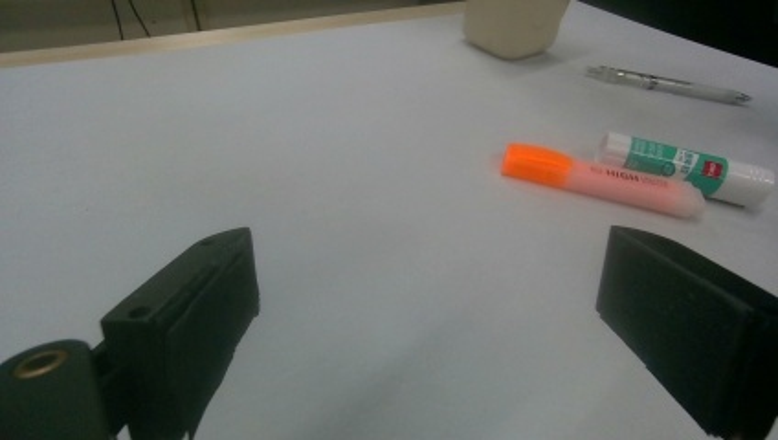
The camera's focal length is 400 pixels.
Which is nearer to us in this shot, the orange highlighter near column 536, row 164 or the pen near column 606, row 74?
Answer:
the orange highlighter
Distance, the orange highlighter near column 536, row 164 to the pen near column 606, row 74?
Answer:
8.4 in
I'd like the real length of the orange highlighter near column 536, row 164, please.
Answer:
4.7 in
